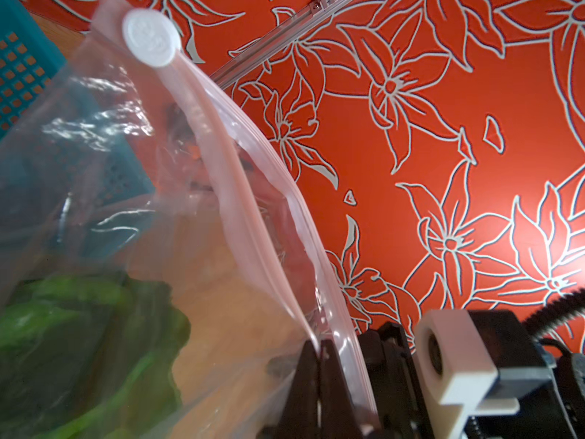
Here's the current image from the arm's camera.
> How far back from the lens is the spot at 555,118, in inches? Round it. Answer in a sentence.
Relative to the camera, the spot at 555,118 sits at a depth of 18 inches.
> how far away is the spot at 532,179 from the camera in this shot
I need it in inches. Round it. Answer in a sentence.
The camera sees the spot at 532,179 at a depth of 20 inches.
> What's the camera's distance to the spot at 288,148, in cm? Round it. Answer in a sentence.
The estimated depth of the spot at 288,148 from the camera is 70 centimeters.
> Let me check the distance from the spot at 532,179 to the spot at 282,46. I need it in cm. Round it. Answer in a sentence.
The spot at 532,179 and the spot at 282,46 sit about 68 centimeters from each other.
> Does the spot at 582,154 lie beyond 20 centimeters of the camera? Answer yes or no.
yes
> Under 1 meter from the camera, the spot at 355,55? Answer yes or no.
yes
